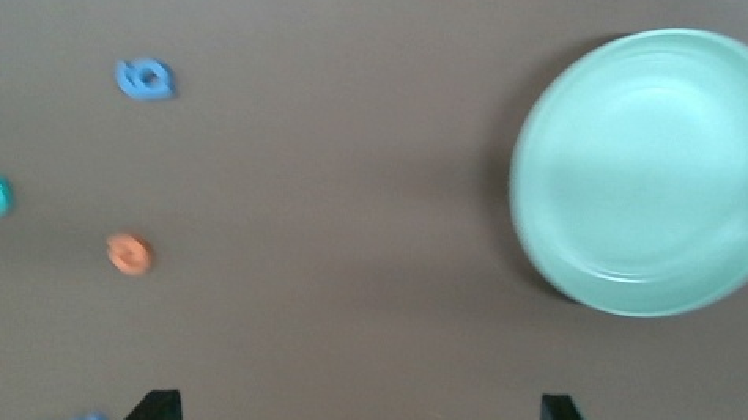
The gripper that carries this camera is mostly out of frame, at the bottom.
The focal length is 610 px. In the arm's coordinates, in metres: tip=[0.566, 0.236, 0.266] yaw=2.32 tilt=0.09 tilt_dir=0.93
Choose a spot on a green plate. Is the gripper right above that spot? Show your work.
Green plate: at (662, 172)
Spot straight below the gripper: (381, 191)
Gap right in the image ≈ 0.196 m
Gap up in the image ≈ 0.013 m
Image right, in the arm's axes = (cos(yaw), sin(yaw)) = (cos(2.32), sin(2.32)) = (-0.681, 0.732)
Image up, in the arm's axes = (-sin(yaw), cos(yaw)) = (-0.732, -0.681)
Move = gap right * image right + gap up * image up = 0.196 * (-0.681, 0.732) + 0.013 * (-0.732, -0.681) = (-0.143, 0.135) m
New position = tip + move = (0.566, 0.236) + (-0.143, 0.135) = (0.423, 0.371) m
Distance to move = sqrt((-0.143)^2 + 0.135^2) = 0.197 m
Lined up (within 0.02 m)? 0.197 >= 0.02, so no
